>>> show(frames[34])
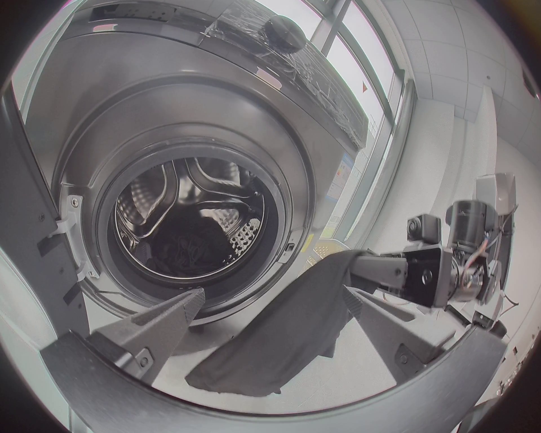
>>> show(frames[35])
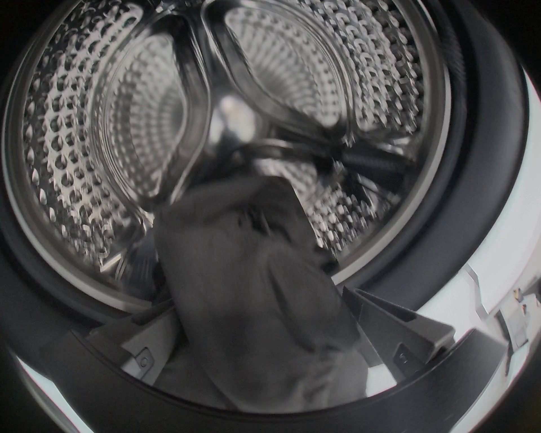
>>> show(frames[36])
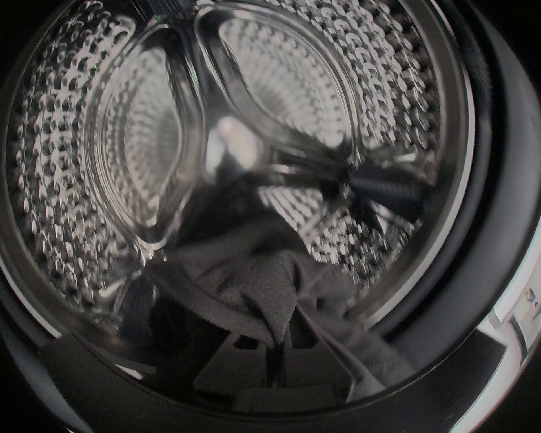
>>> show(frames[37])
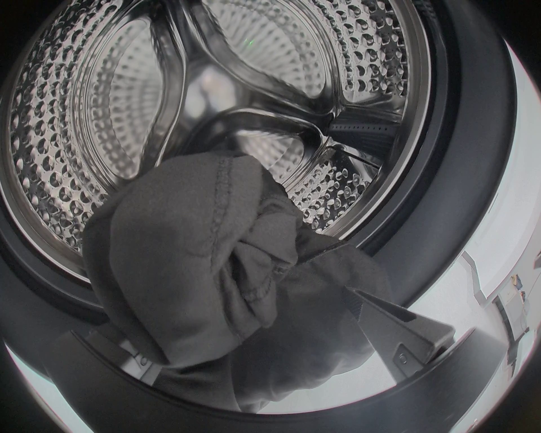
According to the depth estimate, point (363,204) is 4.8 in from the camera.
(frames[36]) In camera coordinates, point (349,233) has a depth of 10.4 in.
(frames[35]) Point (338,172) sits 12.5 in from the camera.
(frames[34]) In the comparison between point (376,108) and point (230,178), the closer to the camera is point (230,178).
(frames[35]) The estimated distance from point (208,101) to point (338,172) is 11.8 in.
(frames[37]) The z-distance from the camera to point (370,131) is 6.4 in.
